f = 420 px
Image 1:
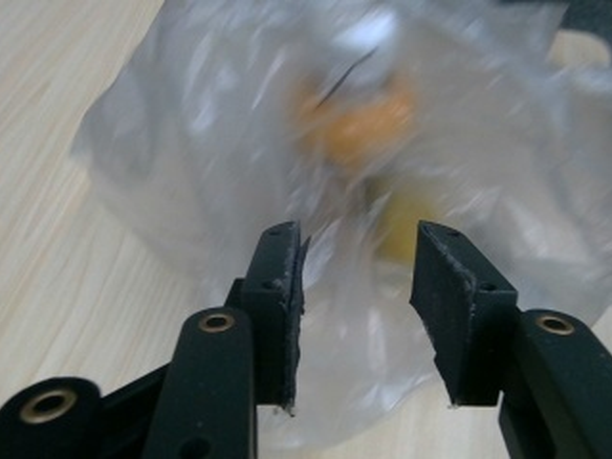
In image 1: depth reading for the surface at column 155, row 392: 7 cm
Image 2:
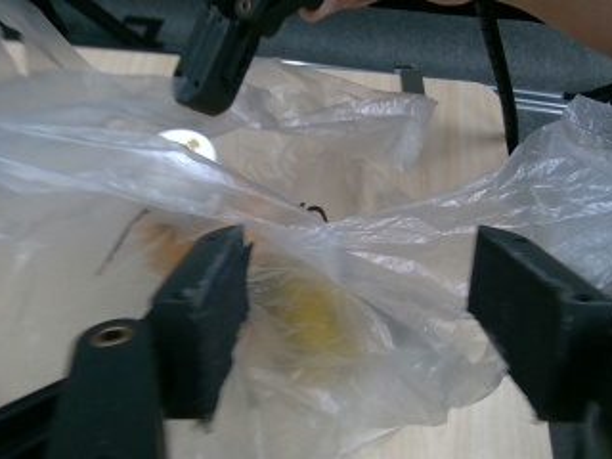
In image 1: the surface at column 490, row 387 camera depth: 8 cm
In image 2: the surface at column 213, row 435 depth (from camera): 26 cm
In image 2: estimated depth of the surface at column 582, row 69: 134 cm
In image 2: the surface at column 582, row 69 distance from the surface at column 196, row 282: 167 cm
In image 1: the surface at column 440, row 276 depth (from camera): 9 cm
